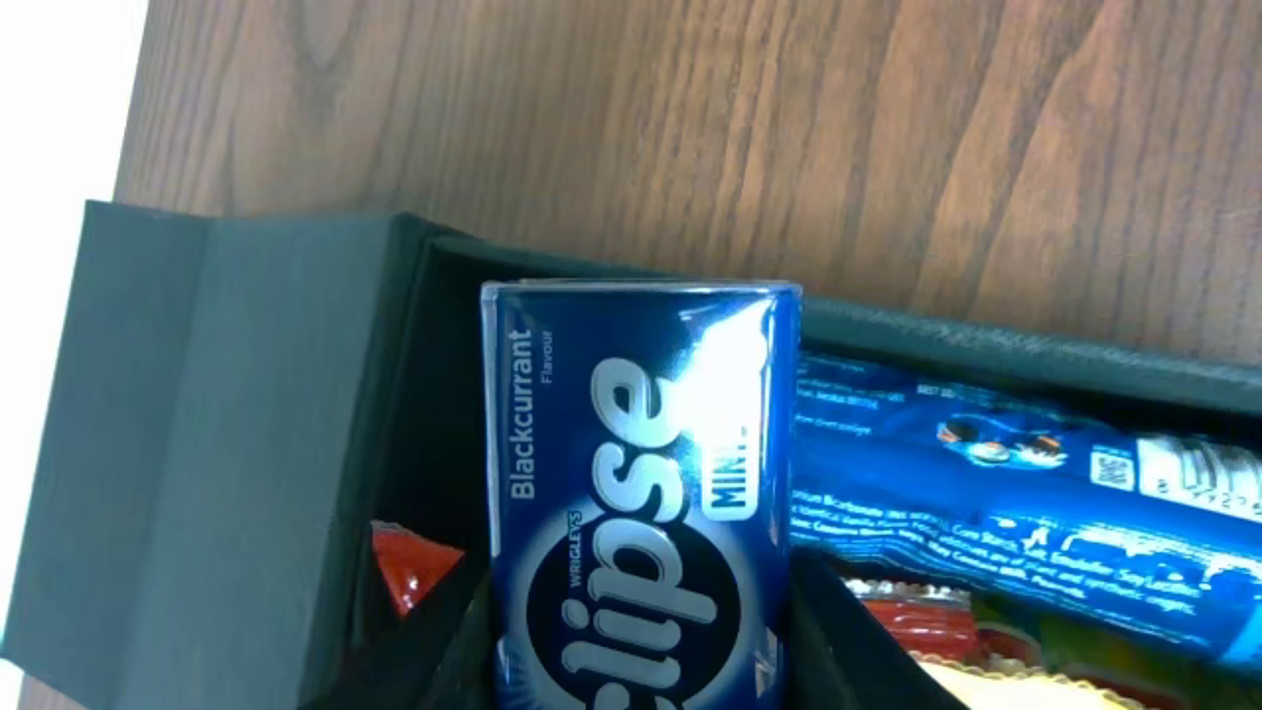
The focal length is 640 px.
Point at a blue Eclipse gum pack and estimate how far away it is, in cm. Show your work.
Position in the image: (641, 367)
Edge pixels: (490, 495), (787, 495)
Size in pixels = 787 − 490 = 297 px
Actual size ≈ 3.7 cm
Depth = focal length × actual size / size in pixels = 640 × 3.7 / 297 = 8.0 cm
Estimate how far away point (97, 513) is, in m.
0.265
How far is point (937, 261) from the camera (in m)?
0.161
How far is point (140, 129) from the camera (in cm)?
27.2
